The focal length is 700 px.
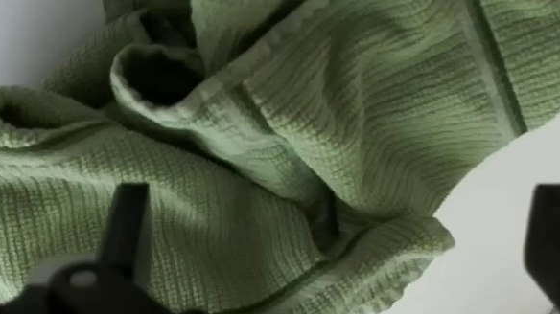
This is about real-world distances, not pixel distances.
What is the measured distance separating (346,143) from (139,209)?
0.316 ft

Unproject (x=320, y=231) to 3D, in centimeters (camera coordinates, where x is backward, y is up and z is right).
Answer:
(-25.3, -2.6, 1.4)

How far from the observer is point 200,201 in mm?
230

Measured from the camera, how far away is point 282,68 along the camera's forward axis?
20.8 centimetres

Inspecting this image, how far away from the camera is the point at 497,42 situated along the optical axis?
22.9cm

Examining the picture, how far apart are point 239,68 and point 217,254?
0.07 m

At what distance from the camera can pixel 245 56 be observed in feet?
0.67

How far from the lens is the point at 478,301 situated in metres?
0.42

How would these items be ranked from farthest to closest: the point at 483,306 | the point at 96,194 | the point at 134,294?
the point at 483,306 → the point at 96,194 → the point at 134,294

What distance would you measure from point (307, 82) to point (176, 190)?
55 millimetres

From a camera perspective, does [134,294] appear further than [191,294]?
No

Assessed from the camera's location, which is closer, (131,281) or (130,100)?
(131,281)

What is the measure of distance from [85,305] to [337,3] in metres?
0.13

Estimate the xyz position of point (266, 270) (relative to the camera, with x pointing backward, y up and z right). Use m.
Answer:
(-0.245, -0.039, -0.005)

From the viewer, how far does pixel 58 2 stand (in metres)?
0.25

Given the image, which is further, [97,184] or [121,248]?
[97,184]

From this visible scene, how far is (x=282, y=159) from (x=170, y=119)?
0.134ft

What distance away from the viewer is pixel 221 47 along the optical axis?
0.685ft

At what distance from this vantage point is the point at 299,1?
0.691 feet

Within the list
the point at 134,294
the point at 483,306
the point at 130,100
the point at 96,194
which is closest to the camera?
the point at 134,294

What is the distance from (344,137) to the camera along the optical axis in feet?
0.72

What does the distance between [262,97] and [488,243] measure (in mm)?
221

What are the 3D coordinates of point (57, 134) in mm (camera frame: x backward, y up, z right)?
(-219, 7, -71)
